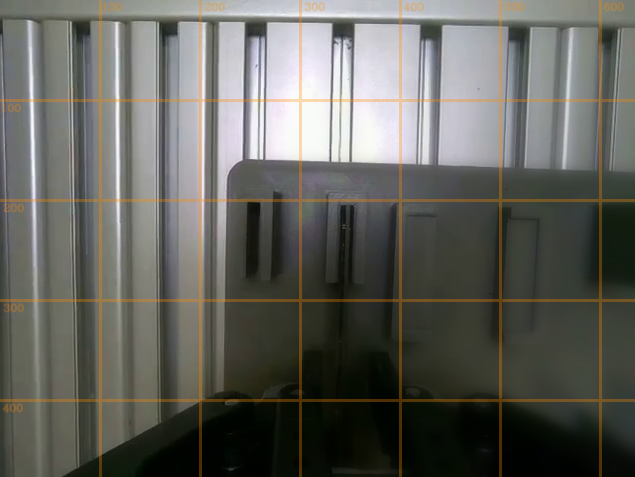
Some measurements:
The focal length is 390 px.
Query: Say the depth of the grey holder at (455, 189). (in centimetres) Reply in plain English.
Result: From the viewpoint of this photo, the grey holder at (455, 189) is 17.0 centimetres away.
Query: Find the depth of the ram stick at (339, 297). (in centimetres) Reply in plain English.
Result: The range from the camera to the ram stick at (339, 297) is 17.2 centimetres.
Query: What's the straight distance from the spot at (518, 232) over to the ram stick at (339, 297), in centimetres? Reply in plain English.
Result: The ram stick at (339, 297) lies at a distance from the spot at (518, 232) of about 8.1 centimetres.
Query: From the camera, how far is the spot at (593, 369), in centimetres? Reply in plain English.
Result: The spot at (593, 369) sits 17.3 centimetres from the camera.
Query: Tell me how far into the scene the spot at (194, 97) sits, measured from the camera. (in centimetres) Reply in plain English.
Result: The camera is separated from the spot at (194, 97) by 17.8 centimetres.
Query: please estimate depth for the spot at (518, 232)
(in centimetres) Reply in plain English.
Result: The spot at (518, 232) appears at a camera distance of 16.3 centimetres.
